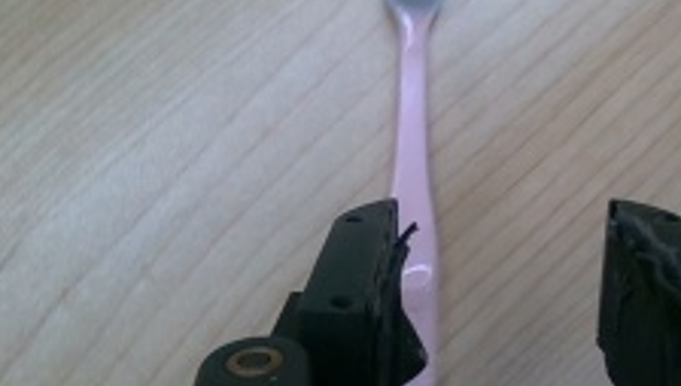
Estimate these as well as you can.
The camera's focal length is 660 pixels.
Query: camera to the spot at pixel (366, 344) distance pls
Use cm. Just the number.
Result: 7.4
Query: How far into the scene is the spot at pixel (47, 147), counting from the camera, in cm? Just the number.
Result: 14.5
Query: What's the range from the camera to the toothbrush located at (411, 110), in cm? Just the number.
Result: 14.2
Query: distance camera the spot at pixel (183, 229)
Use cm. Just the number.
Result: 14.3
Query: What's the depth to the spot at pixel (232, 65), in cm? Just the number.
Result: 14.5
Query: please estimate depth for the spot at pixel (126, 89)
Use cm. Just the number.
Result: 14.5
